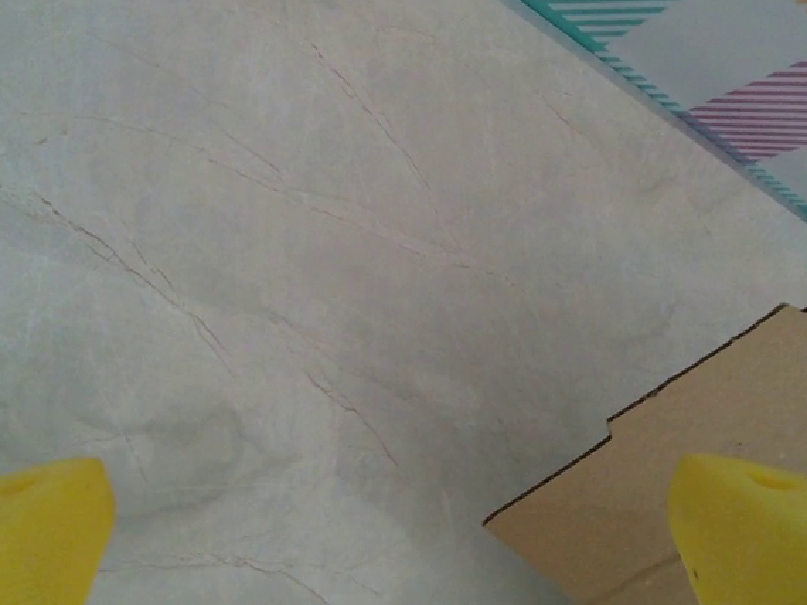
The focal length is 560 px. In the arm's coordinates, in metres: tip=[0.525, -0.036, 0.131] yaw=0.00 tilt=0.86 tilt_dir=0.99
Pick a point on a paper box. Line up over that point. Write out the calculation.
Paper box: pixel (676, 422)
Where the gripper would land: (212, 447)
Error right in the image: about 0.098 m
Error up in the image: about 0.008 m
Image right, in the arm's axes = (cos(yaw), sin(yaw)) = (cos(0.00), sin(0.00)) = (1.000, 0.000)
Image up, in the arm's axes = (-sin(yaw), cos(yaw)) = (0.000, 1.000)
Move = error right * image right + error up * image up = 0.098 * (1.000, 0.000) + 0.008 * (0.000, 1.000) = (0.098, 0.008) m
New position = tip + move = (0.525, -0.036) + (0.098, 0.008) = (0.623, -0.028) m
Distance to move = sqrt(0.098^2 + 0.008^2) = 0.098 m
Lined up already (within 0.02 m)? 0.098 >= 0.02, so no
